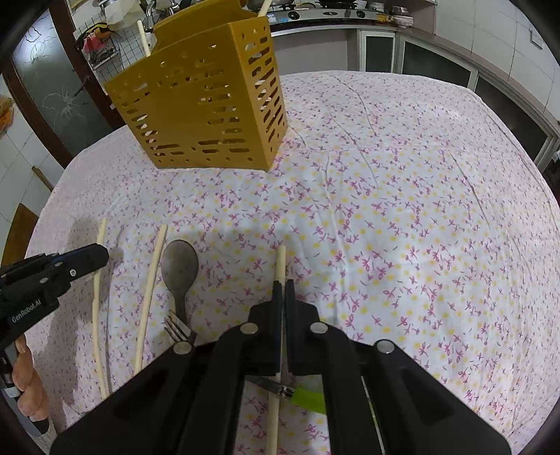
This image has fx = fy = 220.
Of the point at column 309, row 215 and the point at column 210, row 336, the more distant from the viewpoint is the point at column 309, row 215.
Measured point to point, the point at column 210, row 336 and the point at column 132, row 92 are 212 millimetres apart.
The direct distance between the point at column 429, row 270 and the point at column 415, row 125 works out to 173 millimetres.
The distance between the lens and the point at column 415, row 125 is 191 millimetres.
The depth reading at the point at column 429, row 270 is 120 millimetres.
